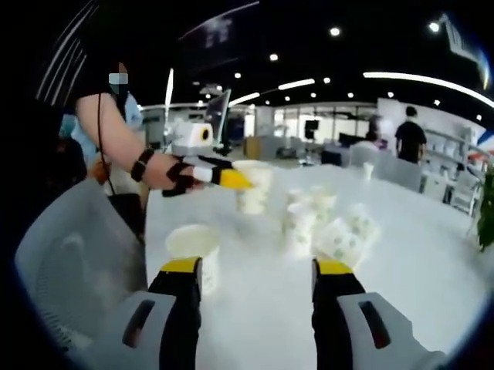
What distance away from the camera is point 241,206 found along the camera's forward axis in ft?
0.92

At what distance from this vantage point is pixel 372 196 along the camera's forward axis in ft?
1.85

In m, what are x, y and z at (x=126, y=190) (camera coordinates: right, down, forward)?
(-0.958, 0.017, 0.943)

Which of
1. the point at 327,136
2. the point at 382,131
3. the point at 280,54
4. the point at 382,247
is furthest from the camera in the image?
the point at 327,136

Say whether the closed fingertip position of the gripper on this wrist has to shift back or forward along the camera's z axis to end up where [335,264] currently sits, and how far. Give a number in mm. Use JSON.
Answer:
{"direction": "back", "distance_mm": 38}

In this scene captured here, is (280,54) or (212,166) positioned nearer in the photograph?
(212,166)

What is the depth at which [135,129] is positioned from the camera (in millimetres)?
981

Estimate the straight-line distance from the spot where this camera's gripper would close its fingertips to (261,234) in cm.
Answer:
21.6

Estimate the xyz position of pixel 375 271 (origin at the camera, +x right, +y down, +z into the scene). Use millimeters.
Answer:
(216, 151, 206)

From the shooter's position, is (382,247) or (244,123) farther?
(244,123)

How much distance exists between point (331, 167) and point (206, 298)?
113.9cm

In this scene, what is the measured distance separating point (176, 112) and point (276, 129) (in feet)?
11.78

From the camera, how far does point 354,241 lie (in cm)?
21.8

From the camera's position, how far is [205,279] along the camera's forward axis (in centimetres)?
17.7

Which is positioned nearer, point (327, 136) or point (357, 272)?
point (357, 272)

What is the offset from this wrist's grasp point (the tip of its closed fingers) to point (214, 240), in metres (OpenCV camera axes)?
(-0.060, 0.009, 0.058)

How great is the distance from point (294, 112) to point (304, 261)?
582.4cm

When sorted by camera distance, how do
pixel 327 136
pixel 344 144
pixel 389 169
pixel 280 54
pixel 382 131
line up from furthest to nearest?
pixel 327 136, pixel 344 144, pixel 280 54, pixel 382 131, pixel 389 169

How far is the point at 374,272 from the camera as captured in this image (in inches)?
8.06

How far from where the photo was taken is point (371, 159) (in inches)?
70.89

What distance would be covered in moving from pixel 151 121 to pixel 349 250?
6.42 metres

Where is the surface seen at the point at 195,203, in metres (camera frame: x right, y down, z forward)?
(-0.181, 0.049, 0.471)

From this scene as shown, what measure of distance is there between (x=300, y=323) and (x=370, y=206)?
0.48 meters

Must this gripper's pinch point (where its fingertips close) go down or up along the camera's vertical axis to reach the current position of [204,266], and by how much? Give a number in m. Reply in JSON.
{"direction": "down", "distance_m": 0.036}

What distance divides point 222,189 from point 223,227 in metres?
0.26

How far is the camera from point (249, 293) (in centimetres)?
19.7

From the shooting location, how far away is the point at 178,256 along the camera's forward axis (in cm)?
15.9
